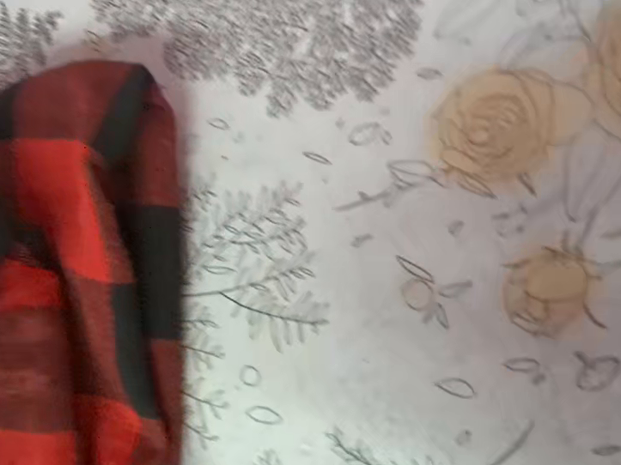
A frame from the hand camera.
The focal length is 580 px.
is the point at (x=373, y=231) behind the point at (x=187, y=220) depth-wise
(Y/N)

N

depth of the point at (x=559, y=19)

14.8 centimeters

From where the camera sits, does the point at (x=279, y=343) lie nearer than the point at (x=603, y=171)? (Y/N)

N

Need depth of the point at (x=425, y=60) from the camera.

16.0 centimeters

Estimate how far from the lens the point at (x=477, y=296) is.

15.0 centimeters

